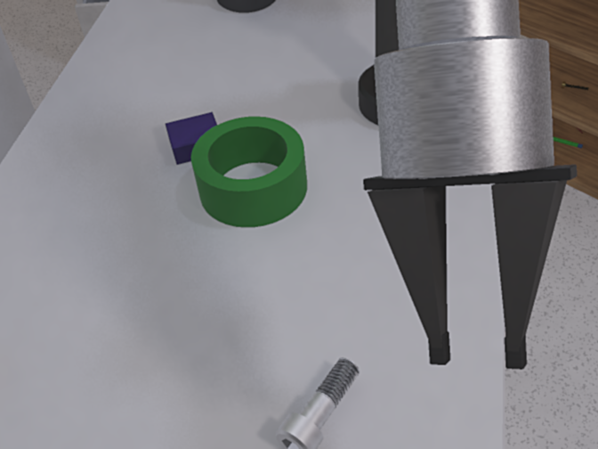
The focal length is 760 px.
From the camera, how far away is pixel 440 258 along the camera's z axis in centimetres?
38.1

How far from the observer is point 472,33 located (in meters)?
0.334

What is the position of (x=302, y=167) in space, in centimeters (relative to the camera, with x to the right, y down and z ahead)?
(0.3, -5.4, 71.9)

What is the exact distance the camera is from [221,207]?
71.4 cm

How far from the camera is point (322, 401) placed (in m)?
0.562

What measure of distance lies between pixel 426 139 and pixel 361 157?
0.449 metres

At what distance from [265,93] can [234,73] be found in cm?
5.6

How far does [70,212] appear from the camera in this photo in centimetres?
75.8

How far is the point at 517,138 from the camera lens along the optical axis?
12.96 inches

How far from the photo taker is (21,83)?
1.396 m

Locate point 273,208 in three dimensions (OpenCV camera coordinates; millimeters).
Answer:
(-24, -15, 714)

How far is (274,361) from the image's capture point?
2.032 feet

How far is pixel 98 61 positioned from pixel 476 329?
1.886ft

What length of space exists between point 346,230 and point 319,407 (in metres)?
0.203

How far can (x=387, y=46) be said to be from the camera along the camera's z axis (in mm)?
756

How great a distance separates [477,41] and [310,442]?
32.6 cm

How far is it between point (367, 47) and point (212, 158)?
28.1cm

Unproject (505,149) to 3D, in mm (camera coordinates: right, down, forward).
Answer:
(90, -33, 328)
